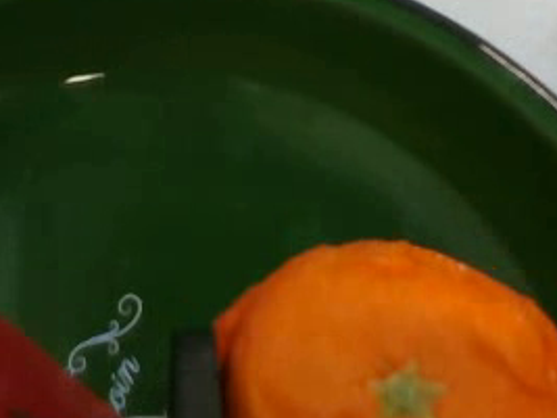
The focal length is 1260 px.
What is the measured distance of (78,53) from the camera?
0.287 meters

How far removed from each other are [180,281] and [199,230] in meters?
0.012

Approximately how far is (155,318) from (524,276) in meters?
0.079

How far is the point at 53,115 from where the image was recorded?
28.9 cm

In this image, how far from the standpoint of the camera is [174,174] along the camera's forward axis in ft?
0.942

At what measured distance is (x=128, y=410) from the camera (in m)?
0.271

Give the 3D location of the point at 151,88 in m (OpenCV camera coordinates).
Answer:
(-0.029, -0.028, 0.290)

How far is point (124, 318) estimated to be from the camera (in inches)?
10.91

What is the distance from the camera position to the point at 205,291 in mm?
279

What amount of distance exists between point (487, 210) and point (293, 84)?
5.1 centimetres

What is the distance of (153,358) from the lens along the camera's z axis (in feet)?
0.900

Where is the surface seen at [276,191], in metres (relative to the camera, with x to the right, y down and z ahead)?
(0.000, -0.004, 0.286)

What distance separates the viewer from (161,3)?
280 millimetres

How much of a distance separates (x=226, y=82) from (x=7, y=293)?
0.069m

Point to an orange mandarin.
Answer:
(403, 377)

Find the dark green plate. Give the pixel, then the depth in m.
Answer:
(117, 126), 0.290 m
